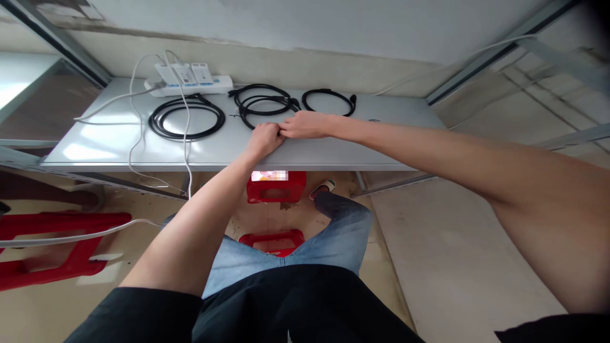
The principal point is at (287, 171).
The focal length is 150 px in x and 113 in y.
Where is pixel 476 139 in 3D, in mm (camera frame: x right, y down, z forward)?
(189, -42, 151)

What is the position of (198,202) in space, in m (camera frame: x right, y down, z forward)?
(-0.108, 0.051, 0.183)

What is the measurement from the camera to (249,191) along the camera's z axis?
812mm

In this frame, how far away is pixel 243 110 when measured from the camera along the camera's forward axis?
0.42 metres

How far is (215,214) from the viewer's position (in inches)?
7.11

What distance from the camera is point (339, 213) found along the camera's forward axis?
2.089ft

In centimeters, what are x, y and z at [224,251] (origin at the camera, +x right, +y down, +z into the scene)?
(-19.6, 33.1, 46.9)

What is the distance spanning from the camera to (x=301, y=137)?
326mm

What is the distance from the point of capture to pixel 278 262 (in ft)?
1.51

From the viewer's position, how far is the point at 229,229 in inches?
37.71

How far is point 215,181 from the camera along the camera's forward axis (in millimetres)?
224

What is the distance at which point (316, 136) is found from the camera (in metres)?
0.31

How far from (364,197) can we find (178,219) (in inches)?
46.91

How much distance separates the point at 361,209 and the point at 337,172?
0.58 metres
